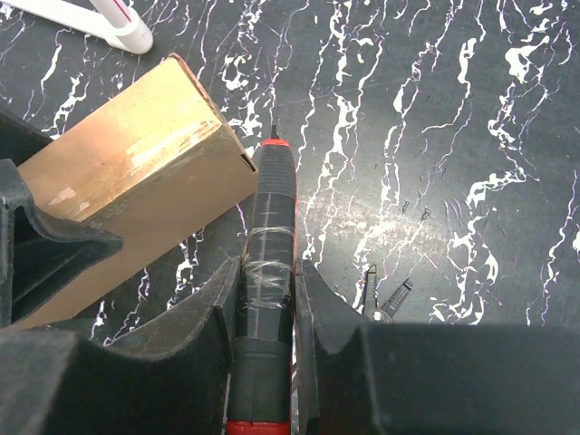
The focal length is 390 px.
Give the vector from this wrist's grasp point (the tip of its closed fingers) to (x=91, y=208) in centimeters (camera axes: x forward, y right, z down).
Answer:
(9.1, -11.4, -2.4)

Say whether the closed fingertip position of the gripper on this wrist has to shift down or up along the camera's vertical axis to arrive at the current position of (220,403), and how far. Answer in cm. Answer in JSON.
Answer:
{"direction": "down", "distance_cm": 2.8}

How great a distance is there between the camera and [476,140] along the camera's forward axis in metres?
0.405

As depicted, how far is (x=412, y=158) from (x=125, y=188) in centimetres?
28.7

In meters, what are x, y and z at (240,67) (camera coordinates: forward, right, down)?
(0.443, -0.056, -0.169)

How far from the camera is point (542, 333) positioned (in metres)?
0.034

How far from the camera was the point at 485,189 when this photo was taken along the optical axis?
39.7 cm

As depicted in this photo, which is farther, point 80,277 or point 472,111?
point 472,111

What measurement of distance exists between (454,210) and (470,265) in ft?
0.185

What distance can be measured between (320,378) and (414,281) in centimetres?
35.2

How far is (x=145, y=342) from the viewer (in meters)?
0.072

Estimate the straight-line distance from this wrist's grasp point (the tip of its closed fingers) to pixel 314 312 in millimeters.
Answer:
60

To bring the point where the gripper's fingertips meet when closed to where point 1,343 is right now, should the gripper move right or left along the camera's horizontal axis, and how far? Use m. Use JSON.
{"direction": "left", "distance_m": 0.016}

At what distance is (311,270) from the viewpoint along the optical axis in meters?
0.128

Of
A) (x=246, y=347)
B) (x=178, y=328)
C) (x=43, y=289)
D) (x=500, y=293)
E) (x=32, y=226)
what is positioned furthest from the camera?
(x=500, y=293)

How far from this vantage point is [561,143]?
1.297ft

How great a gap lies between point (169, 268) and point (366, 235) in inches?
8.33

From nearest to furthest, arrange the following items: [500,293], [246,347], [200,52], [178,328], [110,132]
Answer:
1. [178,328]
2. [246,347]
3. [110,132]
4. [500,293]
5. [200,52]

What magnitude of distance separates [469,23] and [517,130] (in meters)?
0.129

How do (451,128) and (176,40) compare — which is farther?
(176,40)

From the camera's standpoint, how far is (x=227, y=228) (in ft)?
1.372

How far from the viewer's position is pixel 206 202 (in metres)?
0.348

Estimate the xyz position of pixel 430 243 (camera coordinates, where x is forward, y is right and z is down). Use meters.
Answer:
(0.395, 0.142, 0.026)

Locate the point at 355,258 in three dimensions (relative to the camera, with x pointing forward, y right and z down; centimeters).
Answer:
(40.0, 6.7, 4.2)

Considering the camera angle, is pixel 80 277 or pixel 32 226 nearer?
pixel 32 226

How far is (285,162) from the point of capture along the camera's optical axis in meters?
0.175

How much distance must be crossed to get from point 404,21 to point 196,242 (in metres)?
0.331
